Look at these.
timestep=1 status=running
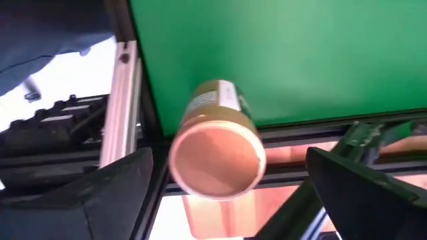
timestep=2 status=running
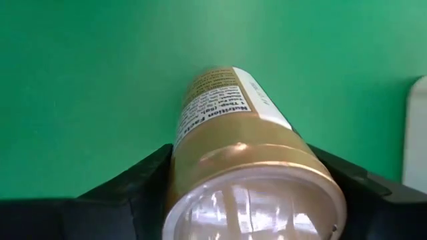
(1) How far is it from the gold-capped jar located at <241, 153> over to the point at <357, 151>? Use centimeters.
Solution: 19.9 cm.
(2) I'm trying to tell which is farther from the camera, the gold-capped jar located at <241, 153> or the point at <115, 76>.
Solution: The point at <115, 76>.
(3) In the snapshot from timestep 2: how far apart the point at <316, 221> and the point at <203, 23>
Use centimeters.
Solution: 16.4 cm.
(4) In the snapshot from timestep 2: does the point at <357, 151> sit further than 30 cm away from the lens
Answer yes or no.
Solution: No.
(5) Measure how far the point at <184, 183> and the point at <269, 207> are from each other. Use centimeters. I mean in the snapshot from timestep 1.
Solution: 17.5 cm.
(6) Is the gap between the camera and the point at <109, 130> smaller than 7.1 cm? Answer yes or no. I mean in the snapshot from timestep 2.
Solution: No.
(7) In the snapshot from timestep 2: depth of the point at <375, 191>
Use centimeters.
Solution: 6.2 cm.
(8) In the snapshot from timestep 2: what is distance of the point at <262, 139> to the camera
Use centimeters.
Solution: 7.0 cm.
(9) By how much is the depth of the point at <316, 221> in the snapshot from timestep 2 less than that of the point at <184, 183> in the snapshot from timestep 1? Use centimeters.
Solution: 6.0 cm.
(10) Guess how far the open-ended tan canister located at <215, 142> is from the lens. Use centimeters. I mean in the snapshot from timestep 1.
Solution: 12.6 cm.
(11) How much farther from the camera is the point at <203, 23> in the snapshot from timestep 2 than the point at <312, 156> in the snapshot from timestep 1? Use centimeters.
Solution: 7.1 cm.
